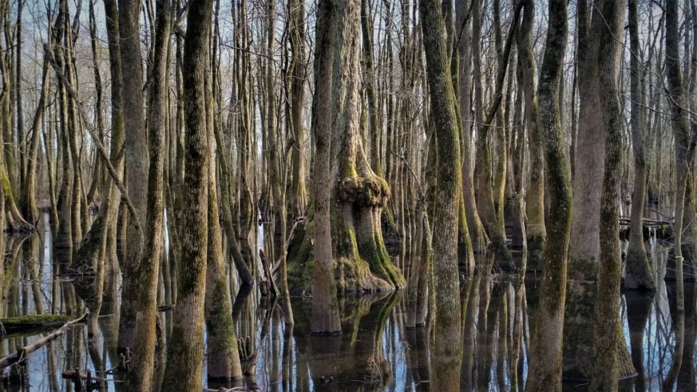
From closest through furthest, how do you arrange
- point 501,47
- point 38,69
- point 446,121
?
point 446,121 → point 501,47 → point 38,69

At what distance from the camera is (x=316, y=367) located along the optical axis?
8742 millimetres

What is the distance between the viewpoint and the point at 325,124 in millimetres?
10242

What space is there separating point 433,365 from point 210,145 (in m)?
4.91

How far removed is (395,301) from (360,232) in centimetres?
204

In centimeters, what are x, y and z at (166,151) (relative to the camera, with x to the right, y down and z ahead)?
(-462, -113, 1500)

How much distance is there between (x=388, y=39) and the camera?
69.4 feet

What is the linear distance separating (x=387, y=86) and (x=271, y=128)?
8.20 meters

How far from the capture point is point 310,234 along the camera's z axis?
14555 mm

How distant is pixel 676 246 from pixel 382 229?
15356 mm

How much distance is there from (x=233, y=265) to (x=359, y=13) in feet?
34.9

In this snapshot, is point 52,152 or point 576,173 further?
point 52,152

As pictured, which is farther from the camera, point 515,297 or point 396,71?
point 396,71

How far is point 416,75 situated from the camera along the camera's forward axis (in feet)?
55.8

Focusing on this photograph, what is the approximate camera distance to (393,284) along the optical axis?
14953 millimetres

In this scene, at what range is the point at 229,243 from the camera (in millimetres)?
14422

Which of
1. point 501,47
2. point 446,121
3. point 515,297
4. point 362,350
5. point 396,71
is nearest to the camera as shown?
point 446,121

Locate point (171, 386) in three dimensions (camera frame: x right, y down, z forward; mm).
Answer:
(-1855, 1997, 6207)

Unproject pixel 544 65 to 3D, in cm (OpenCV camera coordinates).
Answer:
(213, -142, 643)

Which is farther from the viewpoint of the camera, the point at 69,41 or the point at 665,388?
the point at 69,41

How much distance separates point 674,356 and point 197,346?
737cm

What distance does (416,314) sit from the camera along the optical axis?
36.9 ft

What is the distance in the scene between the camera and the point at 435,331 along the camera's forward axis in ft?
19.7
